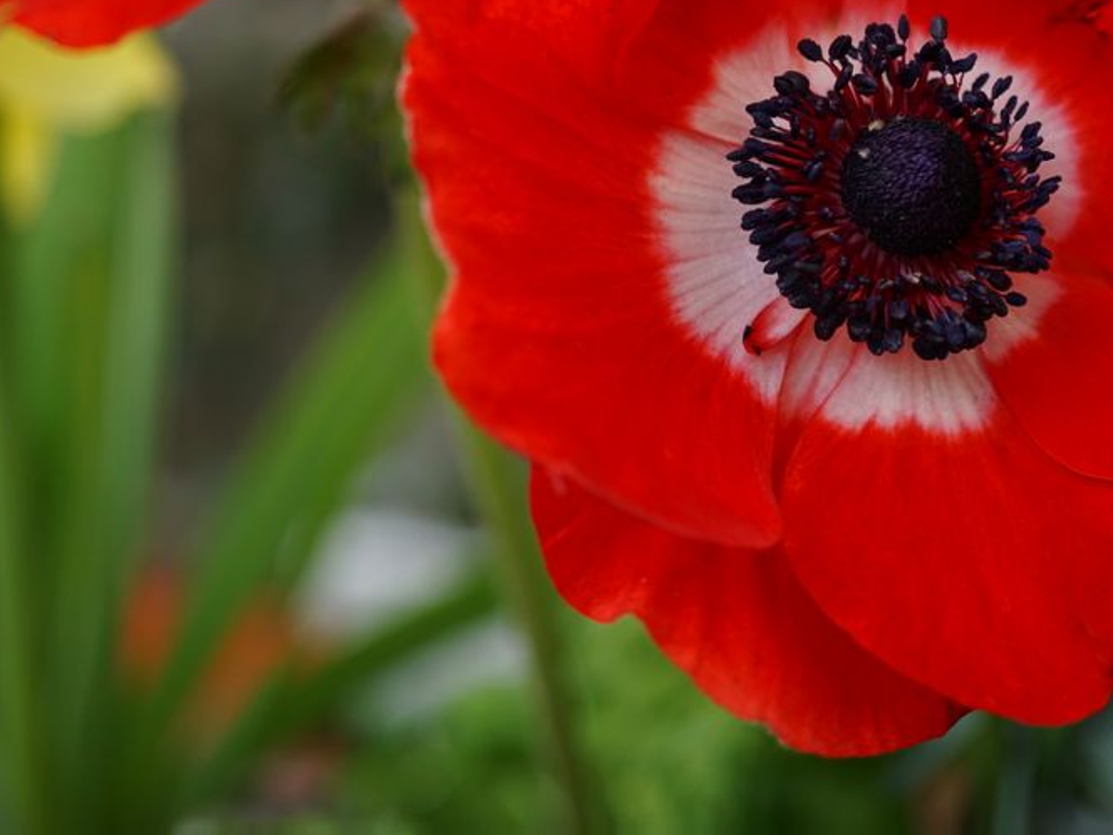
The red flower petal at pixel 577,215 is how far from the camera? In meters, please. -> 0.21 metres, roughly.
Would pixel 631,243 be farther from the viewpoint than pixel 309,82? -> No
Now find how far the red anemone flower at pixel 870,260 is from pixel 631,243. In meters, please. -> Somewhere around 0.02 metres.
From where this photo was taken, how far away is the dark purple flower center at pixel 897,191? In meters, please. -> Close to 0.22 metres.
